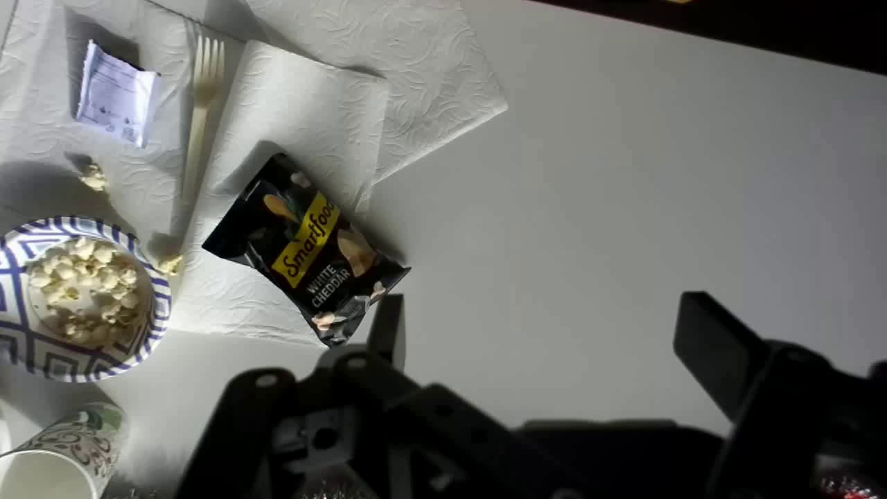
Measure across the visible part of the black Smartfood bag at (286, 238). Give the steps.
Actual size ≈ 15.7 cm
Edges: (238, 196), (367, 308)
Size in the image = √((367 - 238)² + (308 - 196)²) = 171 px
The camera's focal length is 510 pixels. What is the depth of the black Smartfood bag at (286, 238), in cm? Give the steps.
Distance from the camera = focal length × actual size / size in the image = 510 × 15.7 / 171 = 46.8 cm
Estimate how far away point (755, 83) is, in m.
0.595
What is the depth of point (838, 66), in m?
0.614
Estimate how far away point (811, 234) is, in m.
0.649
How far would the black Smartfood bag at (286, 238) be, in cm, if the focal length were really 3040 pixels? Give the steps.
Distance from the camera = focal length × actual size / size in the image = 3040 × 15.7 / 171 = 279.1 cm
